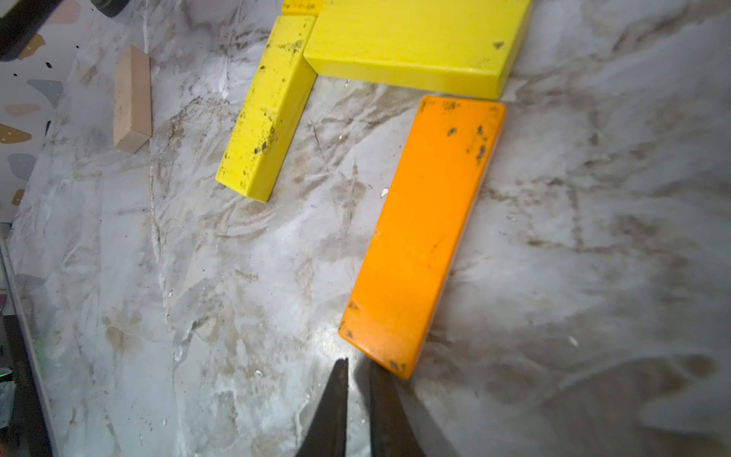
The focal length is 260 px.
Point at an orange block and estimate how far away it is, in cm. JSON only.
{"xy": [423, 237], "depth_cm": 8.4}
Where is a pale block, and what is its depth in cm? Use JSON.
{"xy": [133, 99], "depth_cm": 20.8}
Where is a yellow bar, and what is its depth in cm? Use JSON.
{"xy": [415, 43], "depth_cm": 9.6}
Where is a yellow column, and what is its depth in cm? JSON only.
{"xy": [265, 115], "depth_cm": 12.8}
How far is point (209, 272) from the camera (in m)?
0.151
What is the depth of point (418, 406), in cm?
8.9
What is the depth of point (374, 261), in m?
0.090
